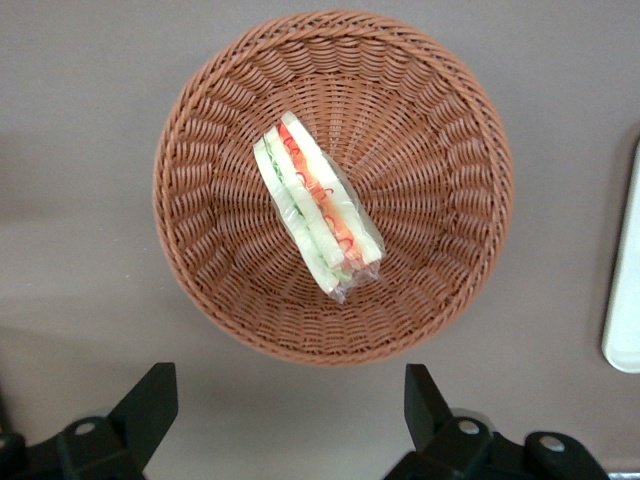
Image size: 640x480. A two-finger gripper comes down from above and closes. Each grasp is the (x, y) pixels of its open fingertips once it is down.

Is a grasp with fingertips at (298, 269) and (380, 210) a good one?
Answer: Yes

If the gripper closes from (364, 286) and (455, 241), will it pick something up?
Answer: No

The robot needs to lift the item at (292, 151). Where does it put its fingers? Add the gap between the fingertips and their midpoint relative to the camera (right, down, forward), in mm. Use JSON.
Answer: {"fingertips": [[294, 261], [366, 192]], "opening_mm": 72, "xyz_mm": [5, -12, 276]}

